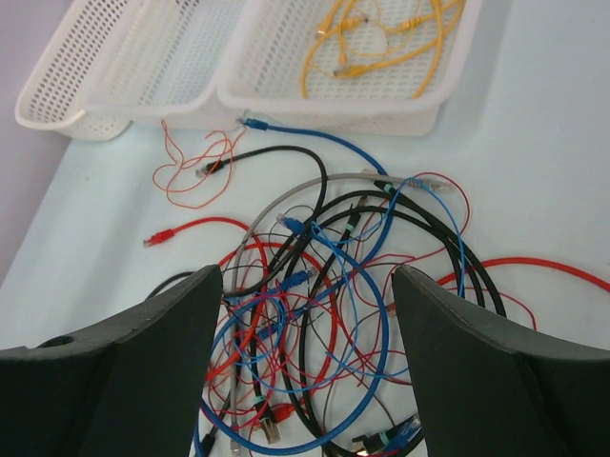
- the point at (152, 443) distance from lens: 87 mm
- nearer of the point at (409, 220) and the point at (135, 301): The point at (409, 220)
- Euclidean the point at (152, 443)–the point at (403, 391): 290 mm
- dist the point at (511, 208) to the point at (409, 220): 94 mm
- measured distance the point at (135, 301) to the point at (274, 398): 248 mm
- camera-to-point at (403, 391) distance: 332 mm
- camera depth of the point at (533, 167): 352 mm
